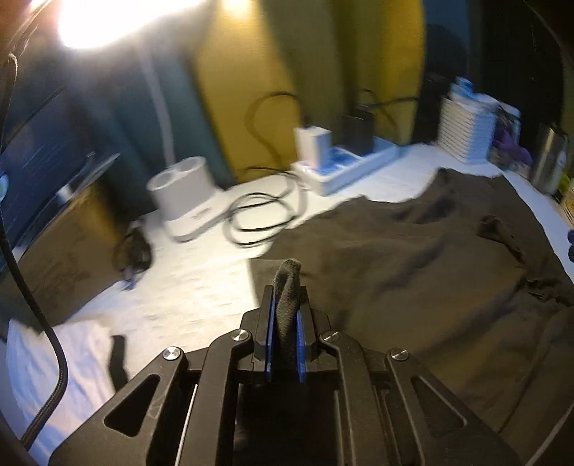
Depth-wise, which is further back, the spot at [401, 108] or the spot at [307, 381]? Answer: the spot at [401, 108]
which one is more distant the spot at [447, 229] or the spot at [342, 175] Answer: the spot at [342, 175]
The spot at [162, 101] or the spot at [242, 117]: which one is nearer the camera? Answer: the spot at [162, 101]
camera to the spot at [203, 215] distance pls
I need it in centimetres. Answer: 29.6 centimetres
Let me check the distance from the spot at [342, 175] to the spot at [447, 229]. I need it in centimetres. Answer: 16.2 centimetres
